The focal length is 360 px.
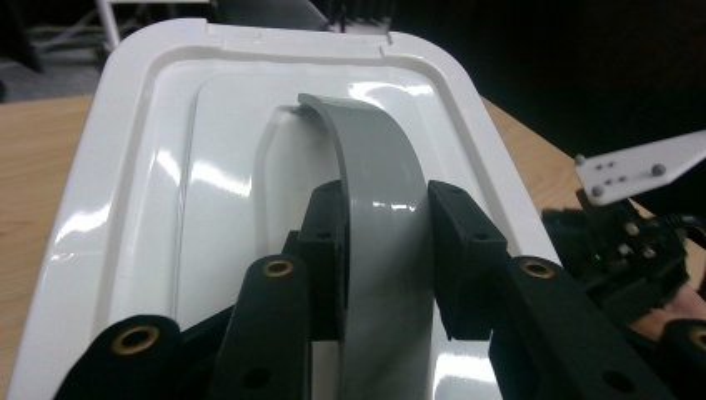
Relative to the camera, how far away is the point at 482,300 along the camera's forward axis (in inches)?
2.94

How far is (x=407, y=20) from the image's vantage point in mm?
1574

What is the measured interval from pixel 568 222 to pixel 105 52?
6.637ft

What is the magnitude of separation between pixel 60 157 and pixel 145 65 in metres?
0.285

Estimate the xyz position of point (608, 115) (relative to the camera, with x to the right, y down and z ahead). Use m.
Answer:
(0.759, -0.251, 1.065)

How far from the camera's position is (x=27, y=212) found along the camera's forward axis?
0.307 m

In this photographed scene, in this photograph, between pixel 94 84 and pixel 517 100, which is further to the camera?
pixel 94 84

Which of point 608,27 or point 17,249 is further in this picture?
point 608,27

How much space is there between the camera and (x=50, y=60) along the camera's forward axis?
153.4 centimetres

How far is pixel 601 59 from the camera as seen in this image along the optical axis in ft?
3.376

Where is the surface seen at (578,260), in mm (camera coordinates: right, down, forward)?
(166, 44, 264)

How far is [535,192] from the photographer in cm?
46.4

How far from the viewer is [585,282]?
23.3cm

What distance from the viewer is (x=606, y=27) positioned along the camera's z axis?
99.0cm

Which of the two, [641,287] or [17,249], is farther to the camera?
[17,249]

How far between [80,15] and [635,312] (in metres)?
2.295

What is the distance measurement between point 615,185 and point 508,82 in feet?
4.012
